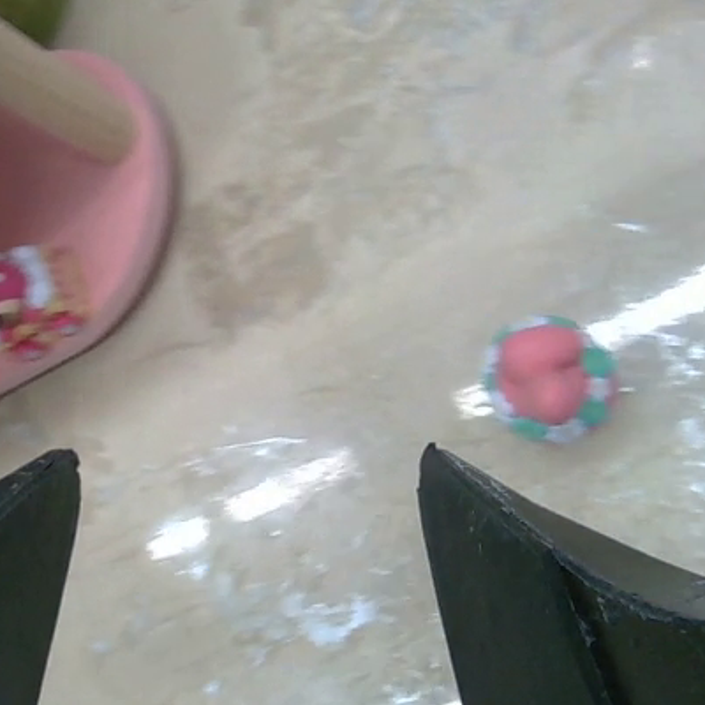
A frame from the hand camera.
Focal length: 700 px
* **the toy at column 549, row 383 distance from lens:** 8.4 inches
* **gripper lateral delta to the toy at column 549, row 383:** right: 3.6 inches
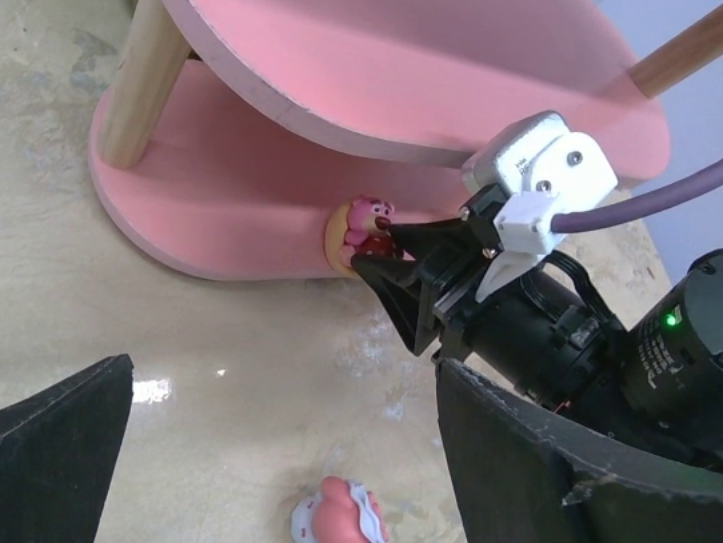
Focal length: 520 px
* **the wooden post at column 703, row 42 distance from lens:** 14.1 inches
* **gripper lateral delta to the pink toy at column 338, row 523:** right: 1.0 inches
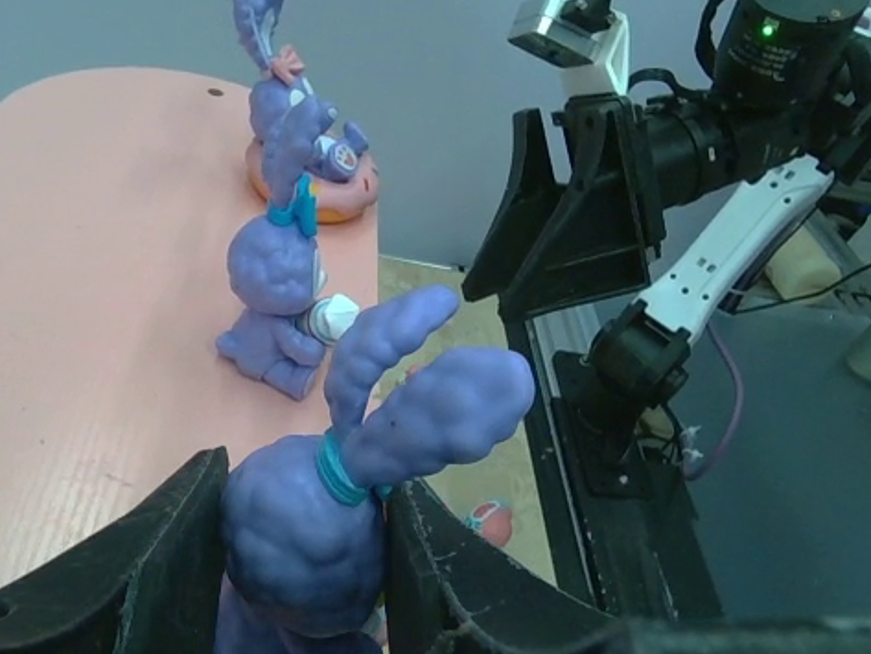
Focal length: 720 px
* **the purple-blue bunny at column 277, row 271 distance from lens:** 8.4 inches
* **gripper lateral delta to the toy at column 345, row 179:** right: 0.4 inches
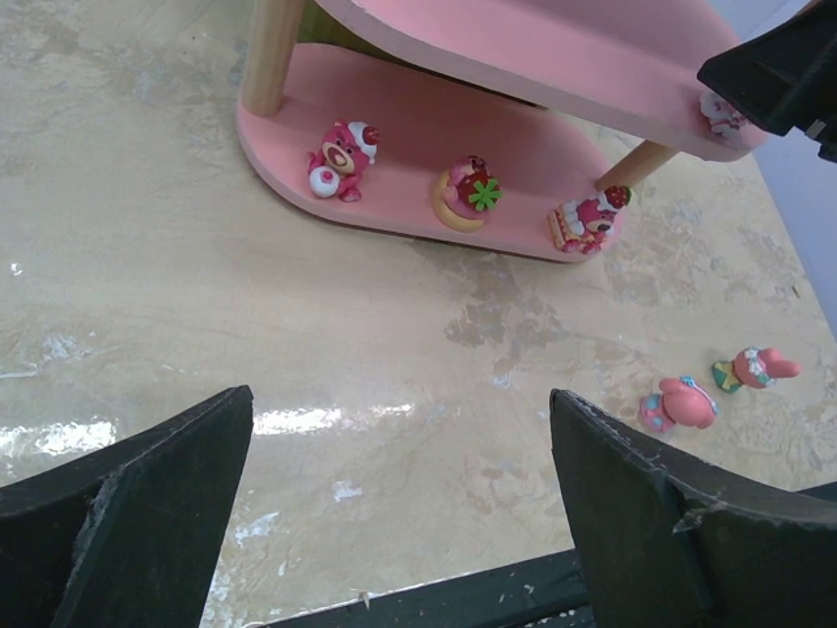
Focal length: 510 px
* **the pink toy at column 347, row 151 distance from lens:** 14.2 inches
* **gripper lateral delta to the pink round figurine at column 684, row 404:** right: 9.4 inches
